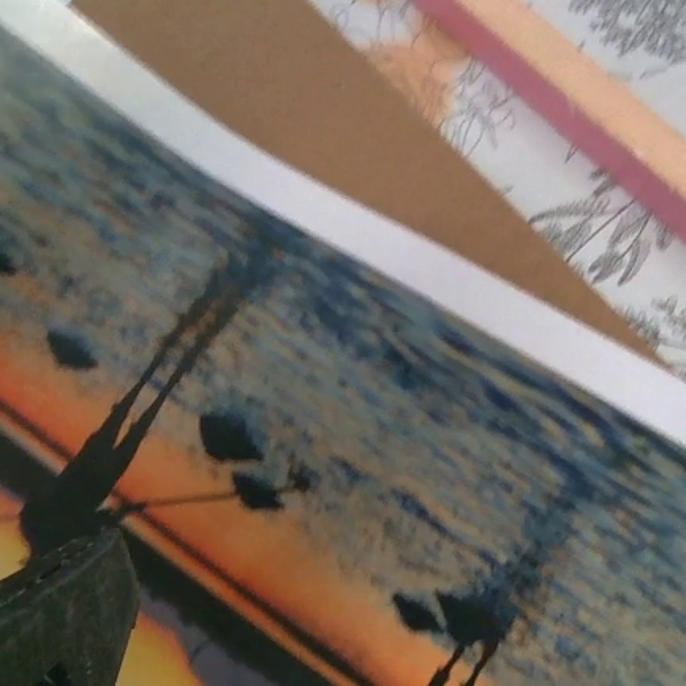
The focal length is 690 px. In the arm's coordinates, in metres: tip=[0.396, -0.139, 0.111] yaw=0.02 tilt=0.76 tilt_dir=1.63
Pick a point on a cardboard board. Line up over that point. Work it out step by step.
Cardboard board: at (206, 13)
Going straight down, the gripper lands at: (463, 563)
Error right in the image ≈ -0.090 m
Error up in the image ≈ 0.191 m
Image right, in the arm's axes = (cos(yaw), sin(yaw)) = (cos(0.02), sin(0.02)) = (1.000, 0.020)
Image up, in the arm's axes = (-sin(yaw), cos(yaw)) = (-0.020, 1.000)
Move = error right * image right + error up * image up = -0.090 * (1.000, 0.020) + 0.191 * (-0.020, 1.000) = (-0.094, 0.189) m
New position = tip + move = (0.396, -0.139) + (-0.094, 0.189) = (0.302, 0.050) m
Length of the move = sqrt((-0.094)^2 + 0.189^2) = 0.211 m
Lined up to begin with (within 0.02 m)? 0.211 >= 0.02, so no
